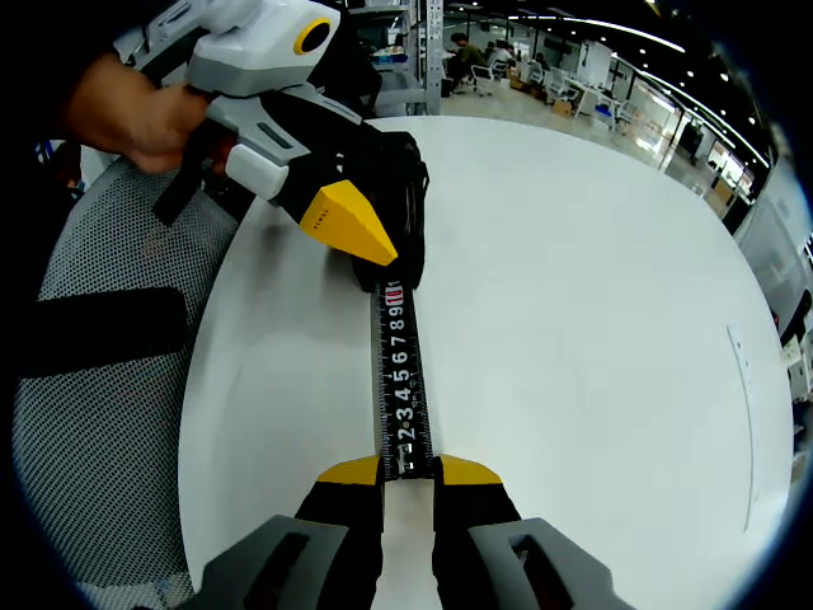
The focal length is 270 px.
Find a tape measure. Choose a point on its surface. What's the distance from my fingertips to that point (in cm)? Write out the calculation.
Where the fingertips would meet: pixel (417, 446), depth ≈ 12.5 cm
Tape measure: pixel (399, 375), depth ≈ 12.4 cm
Forward = object depth - fingertip depth = 12.4 - 12.5 = -0.1 cm
Right of the fingertips ≈ -0.9 cm
Down from the fingertips ≈ -3.7 cm
Straight-line distance = sqrt(forward^2 + right^2 + down^2) = sqrt((-0.1)^2 + (-0.9)^2 + (-3.7)^2) = 3.8 cm
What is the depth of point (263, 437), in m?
0.132
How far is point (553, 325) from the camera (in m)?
0.163
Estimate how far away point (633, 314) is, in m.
0.166
